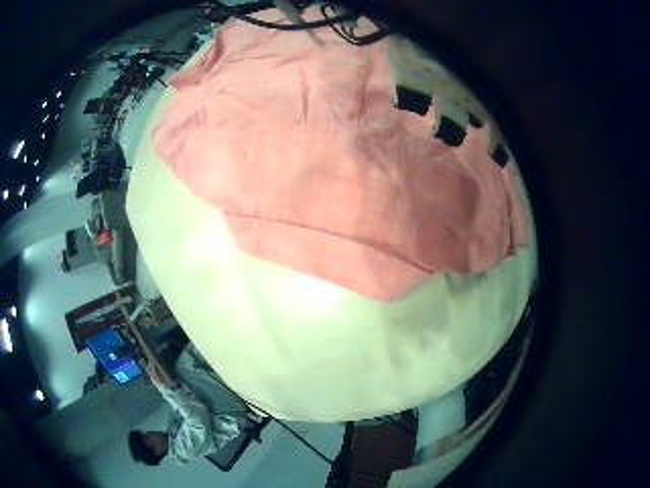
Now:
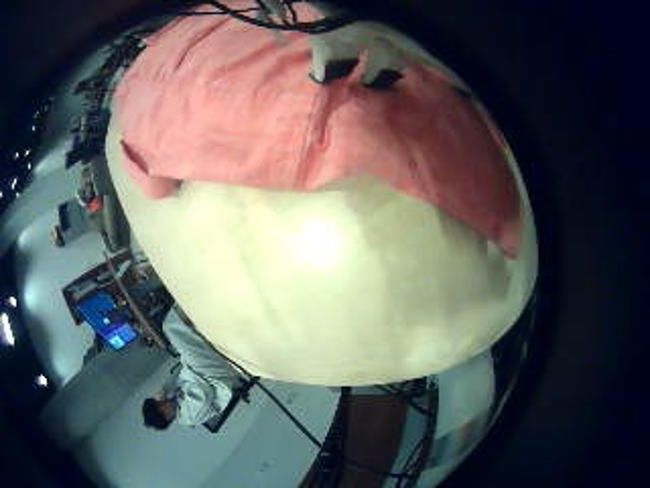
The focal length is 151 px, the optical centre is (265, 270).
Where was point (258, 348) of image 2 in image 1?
[284, 398]
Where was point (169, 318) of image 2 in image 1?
[182, 358]
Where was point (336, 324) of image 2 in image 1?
[339, 384]
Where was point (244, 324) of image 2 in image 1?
[274, 383]
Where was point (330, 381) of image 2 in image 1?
[338, 416]
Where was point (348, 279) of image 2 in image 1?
[345, 364]
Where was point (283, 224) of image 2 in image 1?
[309, 338]
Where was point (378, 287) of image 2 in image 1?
[363, 368]
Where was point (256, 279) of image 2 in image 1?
[289, 360]
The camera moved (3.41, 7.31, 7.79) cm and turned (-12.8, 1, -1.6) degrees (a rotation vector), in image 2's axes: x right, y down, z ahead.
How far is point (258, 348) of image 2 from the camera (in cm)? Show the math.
In image 1: (284, 398)
Lens distortion: too large to triangulate
Depth ≈ 20.8 cm
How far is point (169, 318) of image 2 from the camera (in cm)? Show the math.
In image 1: (182, 358)
Lens distortion: too large to triangulate
Depth ≈ 78.9 cm
